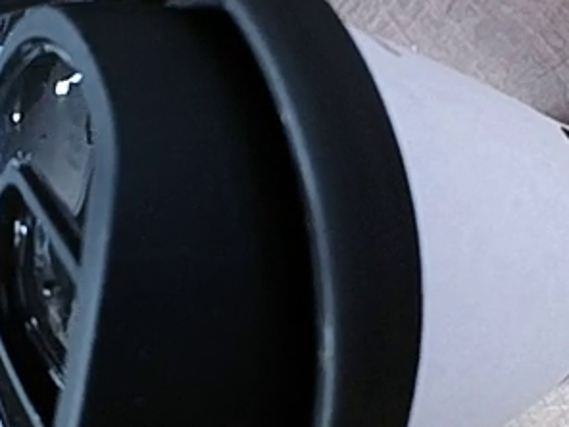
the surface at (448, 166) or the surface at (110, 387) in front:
the surface at (110, 387)
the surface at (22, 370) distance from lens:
74 millimetres
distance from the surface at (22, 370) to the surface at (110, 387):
34 millimetres
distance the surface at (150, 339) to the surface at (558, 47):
136 millimetres
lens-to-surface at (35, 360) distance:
74 millimetres
